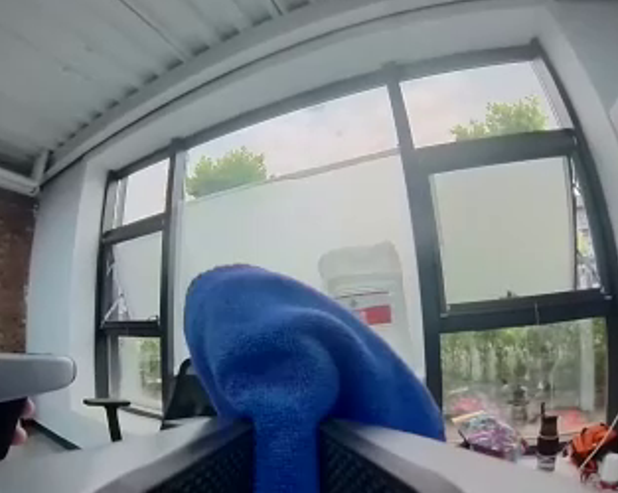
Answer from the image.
> Check whether the cloth seen at 287,428 lies at a greater depth than the dispenser seen at 366,294.
no
> How far into the scene is point 180,73, counting from the camera (meters)? Just the number.
1.87
> What's the camera depth reading for point 113,231 (meters)? Just the number.
2.41
> From the camera, how far is point 95,107 (meters)? Just the number.
2.14
> Farther one, point 336,99 or point 407,472?
point 336,99
> Camera-wise, point 474,206 or point 538,316, which is closer?
point 538,316
> How far is the dispenser seen at 366,294 from the cloth seen at 287,428 (meters)? Just the number.
0.80
> What distance separates point 538,316 from point 95,107 (meters)? Just the number.
3.40
